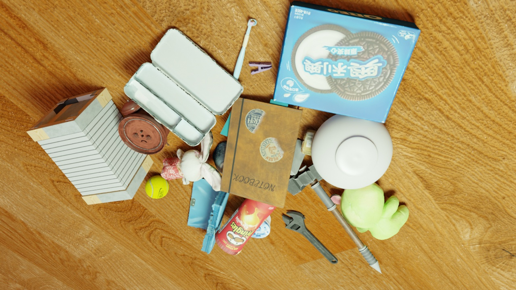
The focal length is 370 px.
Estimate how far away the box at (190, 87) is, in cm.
81.1
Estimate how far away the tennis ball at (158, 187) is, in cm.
105.5
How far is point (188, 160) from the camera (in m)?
0.918
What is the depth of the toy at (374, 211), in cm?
95.0
